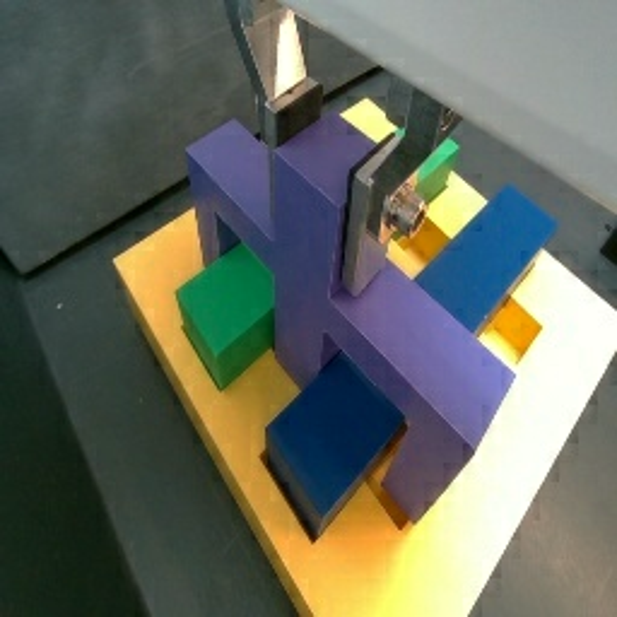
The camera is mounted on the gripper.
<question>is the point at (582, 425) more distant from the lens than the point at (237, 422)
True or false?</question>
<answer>true</answer>
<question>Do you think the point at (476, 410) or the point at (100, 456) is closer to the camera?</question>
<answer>the point at (476, 410)</answer>
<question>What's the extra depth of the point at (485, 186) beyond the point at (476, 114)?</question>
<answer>29.9 cm</answer>
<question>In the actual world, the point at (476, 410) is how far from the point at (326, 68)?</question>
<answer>35.6 cm</answer>
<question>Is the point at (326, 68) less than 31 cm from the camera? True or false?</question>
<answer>false</answer>
